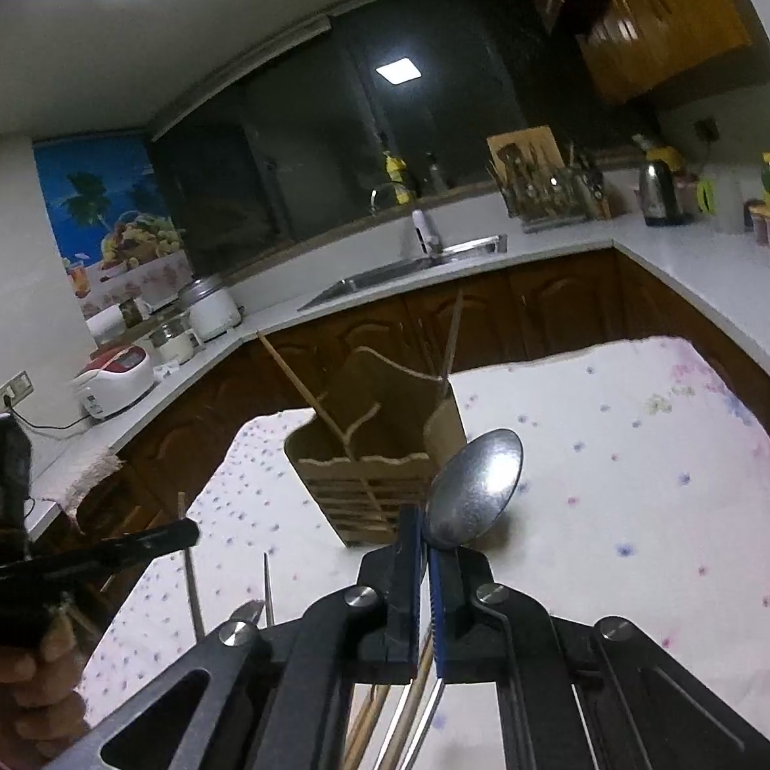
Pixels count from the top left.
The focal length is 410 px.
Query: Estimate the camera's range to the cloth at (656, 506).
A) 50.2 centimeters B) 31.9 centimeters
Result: B
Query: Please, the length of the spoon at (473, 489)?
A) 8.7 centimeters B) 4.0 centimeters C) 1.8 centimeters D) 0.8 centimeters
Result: B
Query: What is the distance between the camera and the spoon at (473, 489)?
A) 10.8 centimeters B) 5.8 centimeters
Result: A
